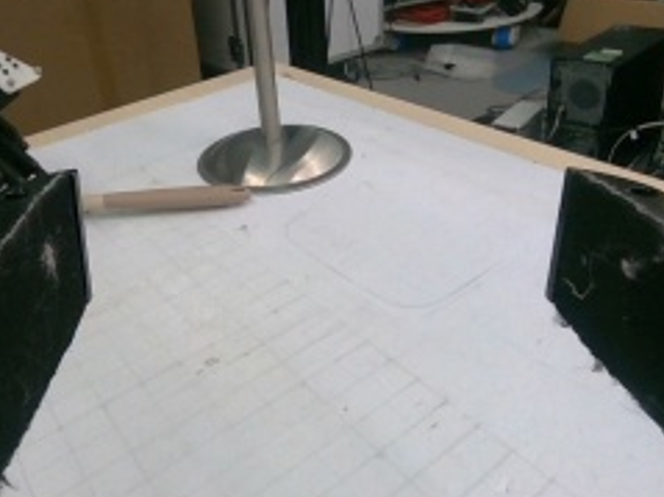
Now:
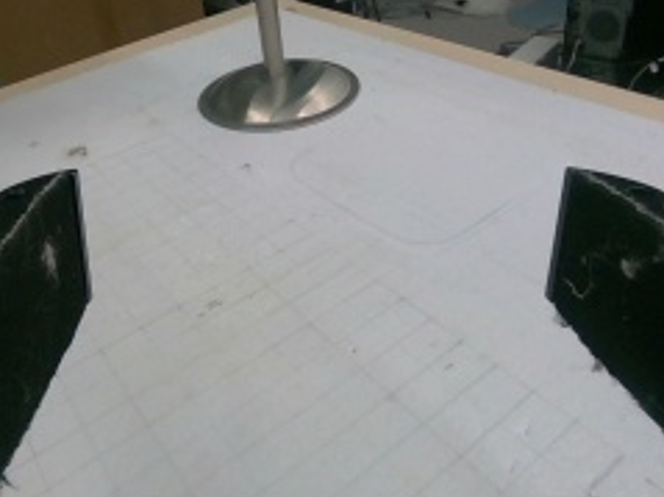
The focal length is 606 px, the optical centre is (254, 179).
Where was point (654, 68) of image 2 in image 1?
[634, 135]
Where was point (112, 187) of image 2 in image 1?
[114, 245]
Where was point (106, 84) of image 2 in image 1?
[109, 144]
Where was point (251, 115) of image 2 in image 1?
[248, 178]
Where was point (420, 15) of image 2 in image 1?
[410, 77]
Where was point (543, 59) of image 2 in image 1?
[528, 124]
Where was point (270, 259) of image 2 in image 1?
[266, 319]
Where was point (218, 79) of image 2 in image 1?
[216, 142]
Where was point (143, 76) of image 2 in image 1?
[144, 137]
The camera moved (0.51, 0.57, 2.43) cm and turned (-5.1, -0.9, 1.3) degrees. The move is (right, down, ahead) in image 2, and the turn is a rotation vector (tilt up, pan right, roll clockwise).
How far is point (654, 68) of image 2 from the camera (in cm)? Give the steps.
Match in image 1: (634, 135)
Lens distortion: small
Corrected for the turn = (634, 135) rotated by (5.1, 0.9, -1.3) degrees = (650, 71)
Parallax in x = 650 - 654 = -4 px, too small to triangulate
Depth ≈ 157.0 cm
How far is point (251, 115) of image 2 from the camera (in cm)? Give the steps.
Match in image 1: (248, 178)
Lens distortion: small
Corrected for the turn = (248, 178) rotated by (5.1, 0.9, -1.3) degrees = (257, 124)
Parallax in y = 124 - 115 = 9 px, too small to triangulate
Depth ≈ 51.3 cm
